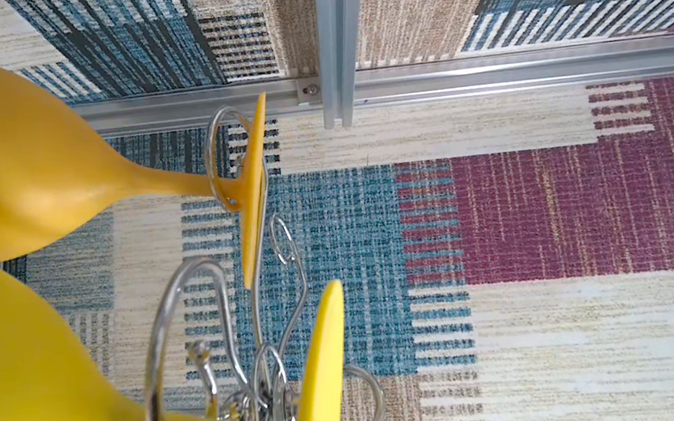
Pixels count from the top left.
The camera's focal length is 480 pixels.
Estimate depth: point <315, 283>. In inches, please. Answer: 21.1 inches.
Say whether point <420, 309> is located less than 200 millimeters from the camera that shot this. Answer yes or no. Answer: No.
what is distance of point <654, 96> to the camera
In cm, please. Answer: 56.5 centimeters.
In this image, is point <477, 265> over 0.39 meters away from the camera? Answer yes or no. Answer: Yes.
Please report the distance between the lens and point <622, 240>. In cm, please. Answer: 53.3 centimeters.
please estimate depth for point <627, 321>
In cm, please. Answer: 51.6 centimeters.
